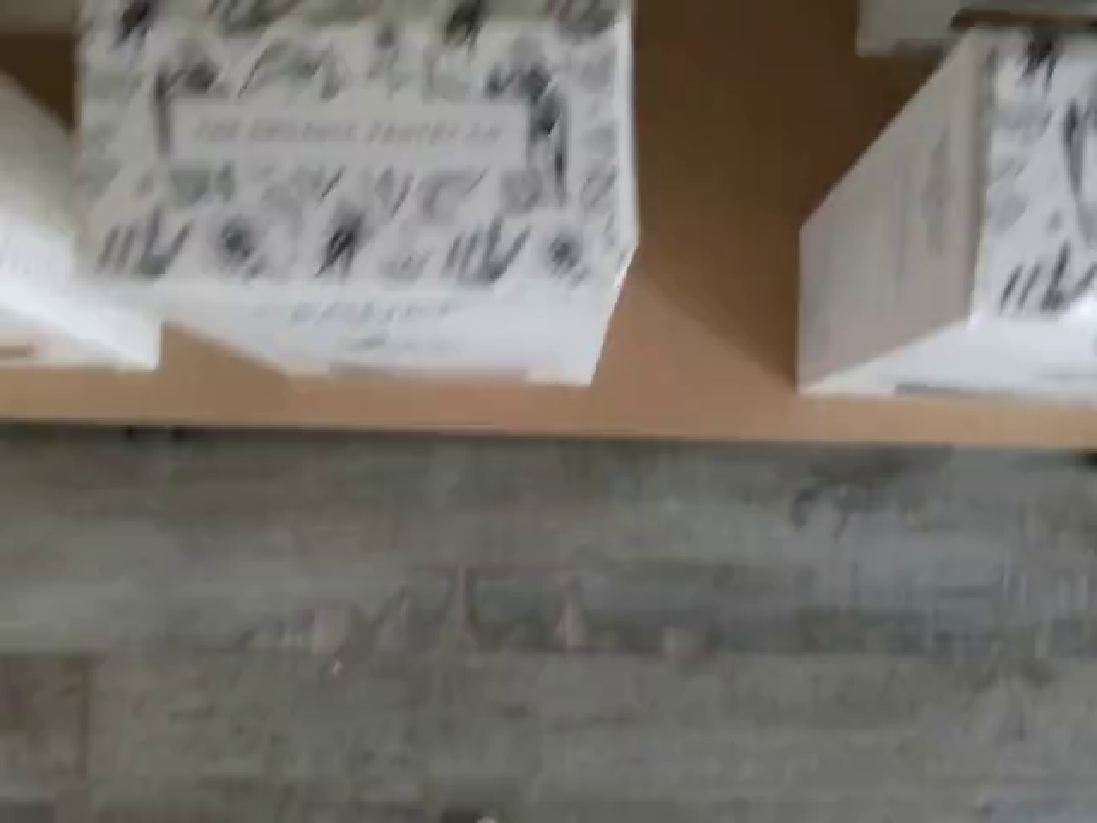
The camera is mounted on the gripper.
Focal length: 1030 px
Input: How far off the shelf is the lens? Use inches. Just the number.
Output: 15.9
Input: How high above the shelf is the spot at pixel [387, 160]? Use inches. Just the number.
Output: 7.3
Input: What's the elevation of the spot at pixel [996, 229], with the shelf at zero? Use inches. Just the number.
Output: 7.2
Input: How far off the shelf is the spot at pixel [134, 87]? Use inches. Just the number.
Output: 7.2
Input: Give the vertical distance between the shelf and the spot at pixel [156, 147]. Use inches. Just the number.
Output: 7.2
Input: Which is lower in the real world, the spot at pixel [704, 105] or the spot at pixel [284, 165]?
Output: spot at pixel [704, 105]
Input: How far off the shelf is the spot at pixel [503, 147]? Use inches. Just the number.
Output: 7.3
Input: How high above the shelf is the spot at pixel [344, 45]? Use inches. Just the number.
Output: 7.3
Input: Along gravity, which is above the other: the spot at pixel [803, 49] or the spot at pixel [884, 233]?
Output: spot at pixel [884, 233]
